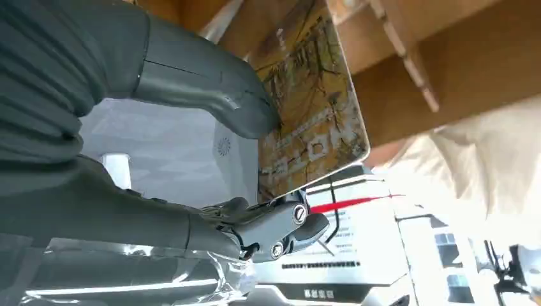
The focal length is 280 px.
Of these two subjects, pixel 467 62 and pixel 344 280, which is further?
pixel 344 280

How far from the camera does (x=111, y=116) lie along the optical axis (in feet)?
6.554

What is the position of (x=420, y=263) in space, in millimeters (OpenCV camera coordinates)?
(2797, 2033, 5112)

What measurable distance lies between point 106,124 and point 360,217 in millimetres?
4509

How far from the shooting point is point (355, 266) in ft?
16.717

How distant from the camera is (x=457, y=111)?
0.534 ft

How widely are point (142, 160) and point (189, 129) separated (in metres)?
1.000

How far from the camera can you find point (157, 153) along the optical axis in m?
2.950

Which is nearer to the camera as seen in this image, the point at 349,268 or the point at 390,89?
the point at 390,89

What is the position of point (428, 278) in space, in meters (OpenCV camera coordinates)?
(2.868, 2.262, 4.981)

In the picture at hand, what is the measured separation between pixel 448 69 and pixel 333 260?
5.762 metres

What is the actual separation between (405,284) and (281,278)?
2.550m

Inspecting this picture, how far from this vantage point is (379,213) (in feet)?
16.973

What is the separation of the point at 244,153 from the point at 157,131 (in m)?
1.416

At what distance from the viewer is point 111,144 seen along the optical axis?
250.4 cm

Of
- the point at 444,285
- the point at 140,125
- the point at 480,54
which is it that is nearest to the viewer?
the point at 480,54

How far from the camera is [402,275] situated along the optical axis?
502.0cm

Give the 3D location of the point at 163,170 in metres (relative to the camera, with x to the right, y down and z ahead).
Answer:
(-1.436, 0.208, 3.668)

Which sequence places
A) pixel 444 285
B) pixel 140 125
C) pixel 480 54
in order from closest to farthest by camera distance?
pixel 480 54 → pixel 140 125 → pixel 444 285

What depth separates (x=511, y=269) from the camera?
4.628 ft

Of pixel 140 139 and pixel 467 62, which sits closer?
pixel 467 62

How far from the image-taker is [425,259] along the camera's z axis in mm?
5077

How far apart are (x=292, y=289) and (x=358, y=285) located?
61.07 inches
